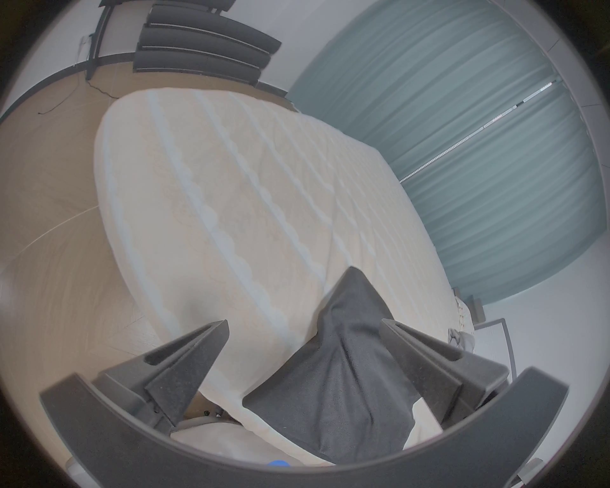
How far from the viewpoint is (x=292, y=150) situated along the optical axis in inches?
10.85

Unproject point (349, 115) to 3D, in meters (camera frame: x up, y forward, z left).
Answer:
(1.276, 1.352, -0.455)

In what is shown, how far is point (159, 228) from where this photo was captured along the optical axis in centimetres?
10.9

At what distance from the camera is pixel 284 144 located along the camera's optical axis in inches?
10.44

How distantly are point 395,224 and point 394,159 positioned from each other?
1.19 m

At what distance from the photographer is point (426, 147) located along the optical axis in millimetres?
1093

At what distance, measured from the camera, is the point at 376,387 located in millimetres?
152

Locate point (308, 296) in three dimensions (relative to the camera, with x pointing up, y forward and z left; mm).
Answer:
(-56, 172, -4)

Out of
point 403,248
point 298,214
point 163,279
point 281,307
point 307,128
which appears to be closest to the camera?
point 163,279

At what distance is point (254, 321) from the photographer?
12.9 centimetres

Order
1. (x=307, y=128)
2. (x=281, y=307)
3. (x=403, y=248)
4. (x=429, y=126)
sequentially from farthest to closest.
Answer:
1. (x=429, y=126)
2. (x=403, y=248)
3. (x=307, y=128)
4. (x=281, y=307)

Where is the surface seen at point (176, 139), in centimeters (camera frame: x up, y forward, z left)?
(12.0, 14.0, 14.7)

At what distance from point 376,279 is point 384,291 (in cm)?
3.5

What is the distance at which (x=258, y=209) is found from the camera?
17.7 cm

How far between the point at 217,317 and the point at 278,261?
78 mm

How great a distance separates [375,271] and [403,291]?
134mm

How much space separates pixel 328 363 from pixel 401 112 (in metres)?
1.80

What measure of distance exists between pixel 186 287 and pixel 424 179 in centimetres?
171.8

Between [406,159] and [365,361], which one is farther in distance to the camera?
[406,159]

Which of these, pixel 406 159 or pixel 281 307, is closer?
pixel 281 307

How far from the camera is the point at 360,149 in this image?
2.269 ft

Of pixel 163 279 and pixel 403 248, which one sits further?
pixel 403 248

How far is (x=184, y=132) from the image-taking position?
148 millimetres
